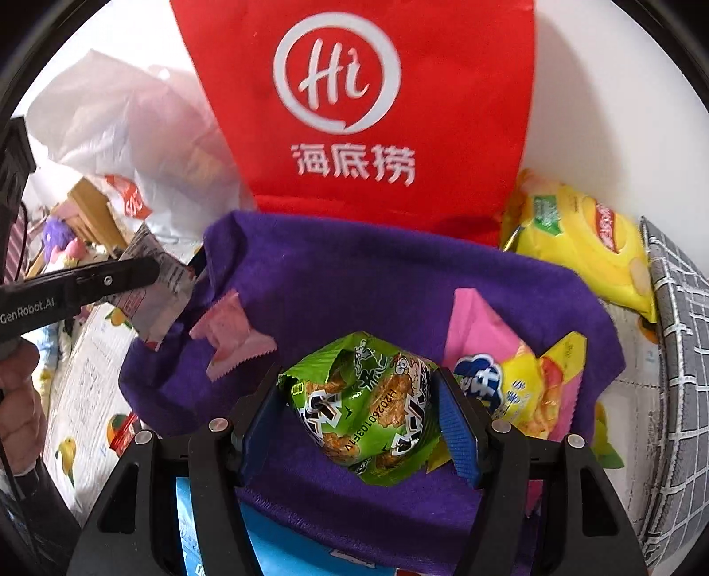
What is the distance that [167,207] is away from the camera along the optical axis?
22.6cm

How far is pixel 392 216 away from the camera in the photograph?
0.197 m

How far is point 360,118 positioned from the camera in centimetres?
14.0

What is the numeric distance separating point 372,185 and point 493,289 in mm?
118

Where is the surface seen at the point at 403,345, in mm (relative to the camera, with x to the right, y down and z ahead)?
(30, 30, 185)

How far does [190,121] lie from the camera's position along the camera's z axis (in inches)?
7.66

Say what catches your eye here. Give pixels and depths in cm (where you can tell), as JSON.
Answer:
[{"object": "grey checked cloth", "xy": [678, 355]}, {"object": "red paper bag", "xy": [355, 102], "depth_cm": 13.1}, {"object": "green snack packet", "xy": [364, 408], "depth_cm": 8.8}, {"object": "yellow chip bag", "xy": [585, 239], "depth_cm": 16.5}, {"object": "small pink packet", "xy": [231, 332], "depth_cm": 17.3}]

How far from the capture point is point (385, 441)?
0.279 ft

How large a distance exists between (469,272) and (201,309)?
0.768ft

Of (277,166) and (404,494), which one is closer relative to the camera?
(404,494)

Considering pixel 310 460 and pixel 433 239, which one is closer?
pixel 310 460

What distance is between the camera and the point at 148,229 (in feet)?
0.451

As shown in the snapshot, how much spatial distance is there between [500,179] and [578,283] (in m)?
0.097

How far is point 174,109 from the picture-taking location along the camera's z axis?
177mm

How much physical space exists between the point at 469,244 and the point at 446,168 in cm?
6.0

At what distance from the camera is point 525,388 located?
0.096m

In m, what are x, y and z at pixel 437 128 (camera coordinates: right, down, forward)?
(0.044, -0.097, 0.127)

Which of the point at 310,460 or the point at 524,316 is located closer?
the point at 310,460
